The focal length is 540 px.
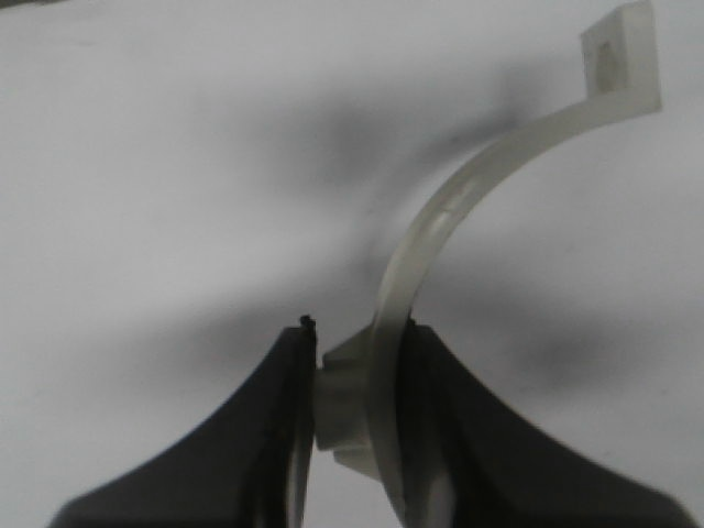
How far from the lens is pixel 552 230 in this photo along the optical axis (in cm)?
17.3

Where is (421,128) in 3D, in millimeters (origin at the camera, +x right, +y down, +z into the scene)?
(22, -35, 170)

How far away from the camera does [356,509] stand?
182 mm

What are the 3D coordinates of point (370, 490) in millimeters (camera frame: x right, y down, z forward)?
(6, 84, 181)

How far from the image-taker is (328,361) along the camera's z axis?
123mm

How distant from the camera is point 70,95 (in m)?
0.165

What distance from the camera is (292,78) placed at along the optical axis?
0.549 ft

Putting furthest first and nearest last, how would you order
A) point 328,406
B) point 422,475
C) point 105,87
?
point 105,87 > point 328,406 > point 422,475

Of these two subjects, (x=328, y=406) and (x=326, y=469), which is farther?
(x=326, y=469)

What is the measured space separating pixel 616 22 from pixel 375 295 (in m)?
0.100

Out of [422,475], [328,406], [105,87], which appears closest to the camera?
[422,475]

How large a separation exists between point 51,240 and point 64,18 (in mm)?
67

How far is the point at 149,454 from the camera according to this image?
0.582ft

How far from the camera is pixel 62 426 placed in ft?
0.573

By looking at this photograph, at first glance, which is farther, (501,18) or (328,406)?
(501,18)

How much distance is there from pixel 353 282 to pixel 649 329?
0.320 ft

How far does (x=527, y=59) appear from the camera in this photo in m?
0.169

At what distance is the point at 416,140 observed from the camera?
0.170 metres

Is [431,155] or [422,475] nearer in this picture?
[422,475]

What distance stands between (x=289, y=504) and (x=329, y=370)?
0.034m

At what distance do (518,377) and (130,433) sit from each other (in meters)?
0.128

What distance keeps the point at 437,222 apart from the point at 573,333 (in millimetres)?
90

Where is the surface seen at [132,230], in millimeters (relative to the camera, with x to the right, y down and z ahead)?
(-69, -3, 170)
